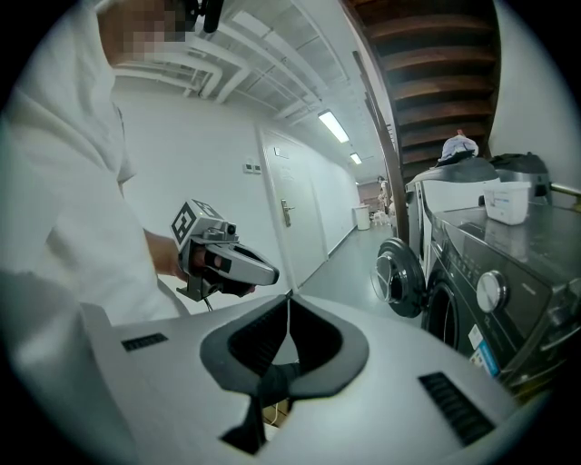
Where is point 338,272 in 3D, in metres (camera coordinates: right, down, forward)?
(0.698, 0.633, 1.911)

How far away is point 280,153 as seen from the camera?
1734 mm

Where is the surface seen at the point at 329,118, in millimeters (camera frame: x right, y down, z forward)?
(583, -1708, 1707)

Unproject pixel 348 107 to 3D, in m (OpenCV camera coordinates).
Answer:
(1.007, -2.159, 1.820)

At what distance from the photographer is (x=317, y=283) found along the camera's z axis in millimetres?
1741

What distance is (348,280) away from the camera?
1647mm

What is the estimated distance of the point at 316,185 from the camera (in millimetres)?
2446

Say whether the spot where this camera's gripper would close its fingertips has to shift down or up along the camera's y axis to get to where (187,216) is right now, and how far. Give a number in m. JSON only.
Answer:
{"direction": "up", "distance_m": 0.073}

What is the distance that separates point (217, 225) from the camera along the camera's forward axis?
213 mm

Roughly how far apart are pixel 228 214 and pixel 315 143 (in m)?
2.661

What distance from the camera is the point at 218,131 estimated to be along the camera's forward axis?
1029mm

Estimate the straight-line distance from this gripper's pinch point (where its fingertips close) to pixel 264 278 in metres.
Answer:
0.063

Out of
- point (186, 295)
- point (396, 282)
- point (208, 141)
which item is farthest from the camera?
point (208, 141)

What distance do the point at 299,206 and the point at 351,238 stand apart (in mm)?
2250

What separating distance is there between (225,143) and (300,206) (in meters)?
1.248

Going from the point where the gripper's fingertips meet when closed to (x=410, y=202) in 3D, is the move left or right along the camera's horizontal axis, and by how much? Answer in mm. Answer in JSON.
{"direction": "right", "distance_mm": 994}

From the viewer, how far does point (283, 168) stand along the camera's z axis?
5.705 ft

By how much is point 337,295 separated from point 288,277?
0.604 m

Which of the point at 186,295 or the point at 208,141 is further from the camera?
the point at 208,141

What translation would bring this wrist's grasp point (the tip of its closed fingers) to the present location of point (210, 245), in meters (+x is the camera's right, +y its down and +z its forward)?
(-0.109, -0.031, 0.072)

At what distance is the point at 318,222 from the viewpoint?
7.574 feet

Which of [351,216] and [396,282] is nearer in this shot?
[396,282]

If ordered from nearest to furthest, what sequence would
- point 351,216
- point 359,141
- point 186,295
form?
1. point 186,295
2. point 359,141
3. point 351,216

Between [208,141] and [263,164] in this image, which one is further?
[263,164]

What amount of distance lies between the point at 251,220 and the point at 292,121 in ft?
5.821

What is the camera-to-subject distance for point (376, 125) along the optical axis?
1.399 m

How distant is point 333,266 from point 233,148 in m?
2.120
